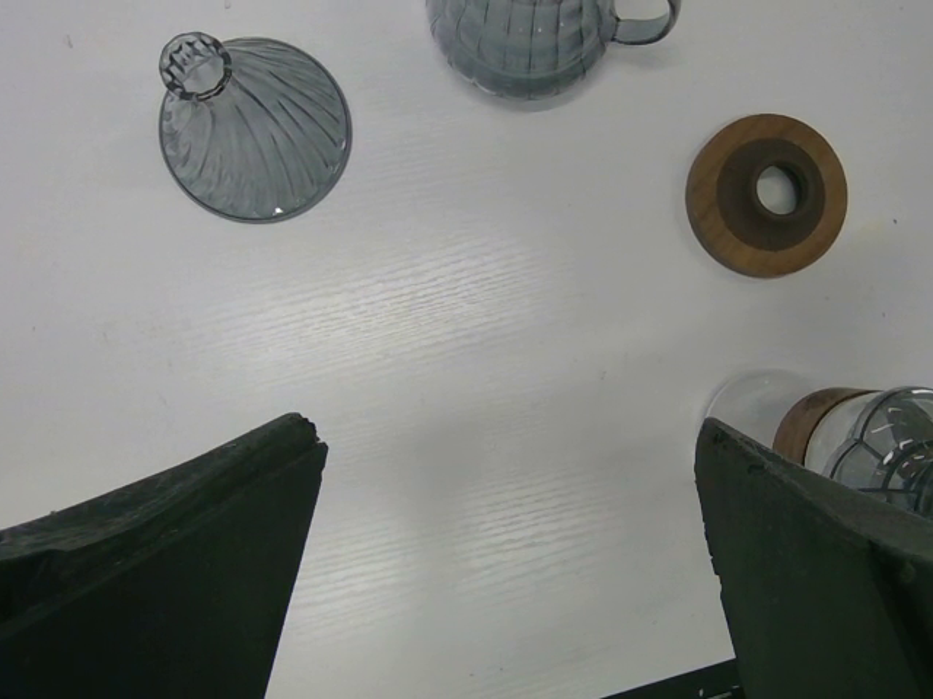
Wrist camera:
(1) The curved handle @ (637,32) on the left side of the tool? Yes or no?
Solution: no
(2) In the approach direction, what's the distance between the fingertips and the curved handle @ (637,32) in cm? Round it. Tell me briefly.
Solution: 30 cm more.
